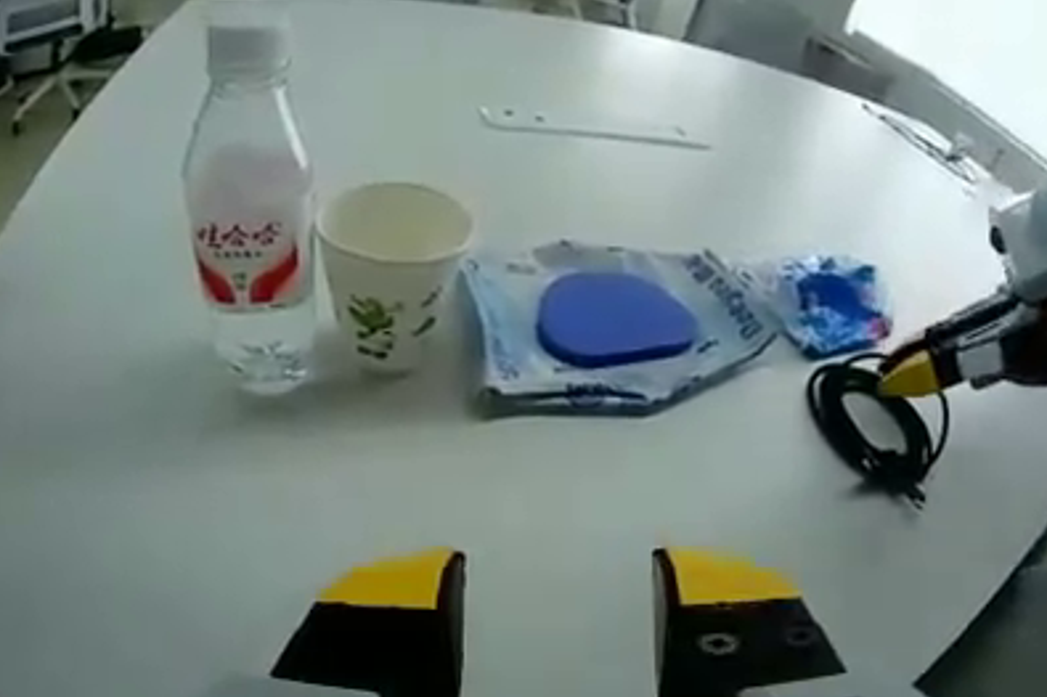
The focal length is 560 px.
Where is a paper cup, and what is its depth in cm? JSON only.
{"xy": [393, 239], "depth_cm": 27.8}
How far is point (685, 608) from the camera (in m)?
0.09
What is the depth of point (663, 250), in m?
0.44
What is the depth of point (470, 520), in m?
0.23
